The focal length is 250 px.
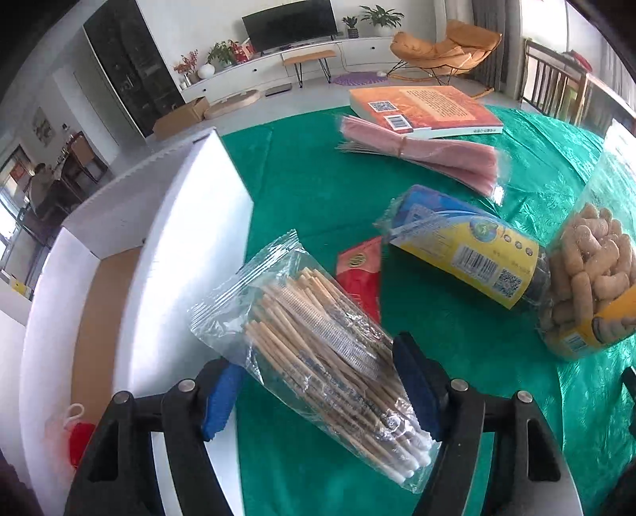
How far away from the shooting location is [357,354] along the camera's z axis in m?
0.120

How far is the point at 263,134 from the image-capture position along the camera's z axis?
0.348 metres

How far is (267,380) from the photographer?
11.3 cm

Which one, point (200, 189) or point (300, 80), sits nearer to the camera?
point (200, 189)

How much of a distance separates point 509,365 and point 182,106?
10.294ft

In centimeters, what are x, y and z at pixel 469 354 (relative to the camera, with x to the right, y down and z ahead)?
(10.7, 5.9, 14.8)

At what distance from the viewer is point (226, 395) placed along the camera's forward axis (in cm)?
8.1

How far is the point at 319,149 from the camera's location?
293 mm

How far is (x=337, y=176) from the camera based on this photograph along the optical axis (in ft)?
0.854

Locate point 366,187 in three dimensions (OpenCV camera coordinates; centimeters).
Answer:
(4.7, -9.1, 24.3)

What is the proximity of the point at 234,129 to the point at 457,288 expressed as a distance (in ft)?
6.875

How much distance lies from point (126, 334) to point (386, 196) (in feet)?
0.784

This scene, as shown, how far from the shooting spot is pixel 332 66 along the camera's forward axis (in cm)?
182.6

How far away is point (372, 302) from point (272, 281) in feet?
0.230

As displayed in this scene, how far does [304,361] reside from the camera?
0.382 ft

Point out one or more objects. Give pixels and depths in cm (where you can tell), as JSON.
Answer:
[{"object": "open cardboard box", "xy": [187, 246], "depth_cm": 13.9}, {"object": "orange book", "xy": [425, 109], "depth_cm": 26.9}, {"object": "desk", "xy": [302, 190], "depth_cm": 25.8}, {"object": "clear snack jar", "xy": [592, 270]}, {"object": "red packet", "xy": [359, 273], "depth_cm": 17.3}]

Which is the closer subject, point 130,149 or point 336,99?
point 336,99

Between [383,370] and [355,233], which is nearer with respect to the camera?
[383,370]
